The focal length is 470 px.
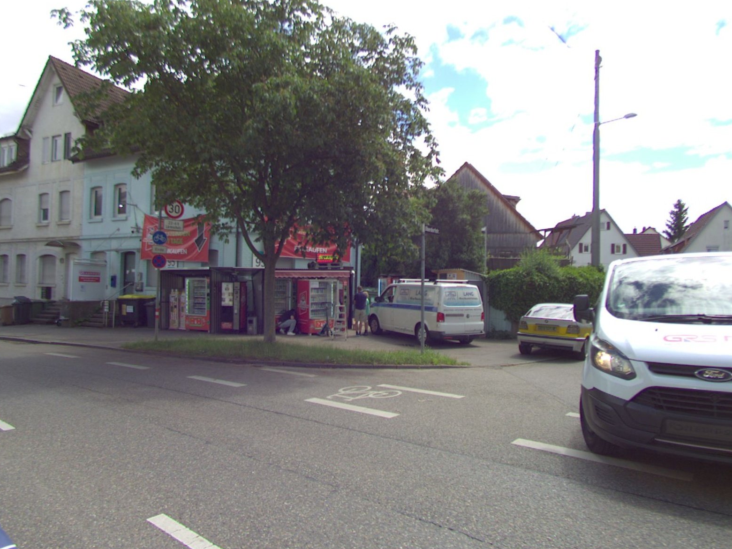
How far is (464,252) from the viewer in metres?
18.4

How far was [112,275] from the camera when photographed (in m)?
20.9

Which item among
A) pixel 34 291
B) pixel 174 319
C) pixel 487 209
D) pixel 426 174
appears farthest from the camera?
pixel 34 291

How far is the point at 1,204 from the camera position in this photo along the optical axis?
2516cm

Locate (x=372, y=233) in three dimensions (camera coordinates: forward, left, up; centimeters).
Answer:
(1077, -15, 92)

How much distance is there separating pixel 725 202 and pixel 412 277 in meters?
45.4

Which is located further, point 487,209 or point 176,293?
point 487,209

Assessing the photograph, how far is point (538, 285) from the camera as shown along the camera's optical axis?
16470 millimetres

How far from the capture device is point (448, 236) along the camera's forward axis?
1958 centimetres

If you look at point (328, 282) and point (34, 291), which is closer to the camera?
point (328, 282)

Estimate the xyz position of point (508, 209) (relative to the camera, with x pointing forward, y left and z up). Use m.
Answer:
(27.17, -8.11, 3.58)

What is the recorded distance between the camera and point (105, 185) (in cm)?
2131

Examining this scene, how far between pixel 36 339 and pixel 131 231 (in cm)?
645

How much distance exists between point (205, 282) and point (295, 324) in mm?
3936

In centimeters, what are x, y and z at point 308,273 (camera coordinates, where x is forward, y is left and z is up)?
(1736, 215, 3)

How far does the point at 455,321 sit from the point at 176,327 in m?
10.6

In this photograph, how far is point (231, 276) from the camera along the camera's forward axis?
17843mm

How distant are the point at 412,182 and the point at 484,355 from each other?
4902 millimetres

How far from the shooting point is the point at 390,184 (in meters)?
11.5

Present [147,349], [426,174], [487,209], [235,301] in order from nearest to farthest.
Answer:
[426,174], [147,349], [235,301], [487,209]

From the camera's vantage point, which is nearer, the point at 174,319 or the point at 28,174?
the point at 174,319

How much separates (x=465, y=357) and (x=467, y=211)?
8215mm

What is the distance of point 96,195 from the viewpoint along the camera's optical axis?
22.1m
